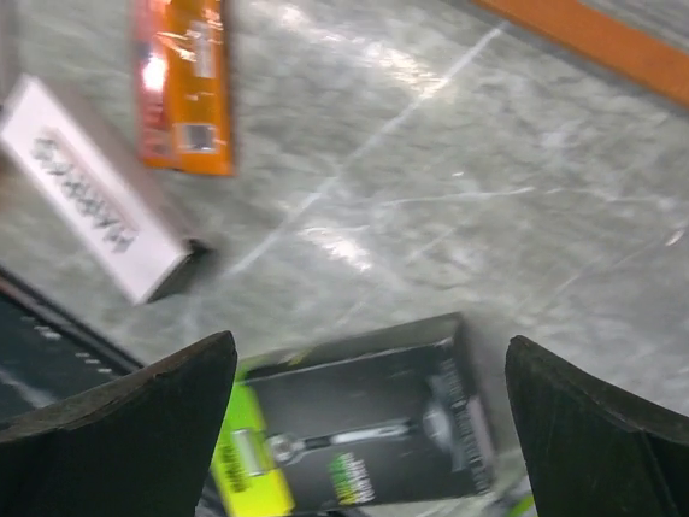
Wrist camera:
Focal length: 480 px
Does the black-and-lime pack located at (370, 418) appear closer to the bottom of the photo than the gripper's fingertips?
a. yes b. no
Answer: a
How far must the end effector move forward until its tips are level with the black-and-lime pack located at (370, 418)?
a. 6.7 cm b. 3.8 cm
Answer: b
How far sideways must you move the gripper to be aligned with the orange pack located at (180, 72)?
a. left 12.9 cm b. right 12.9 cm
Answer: a
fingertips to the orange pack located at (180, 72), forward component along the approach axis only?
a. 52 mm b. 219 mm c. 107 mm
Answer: b
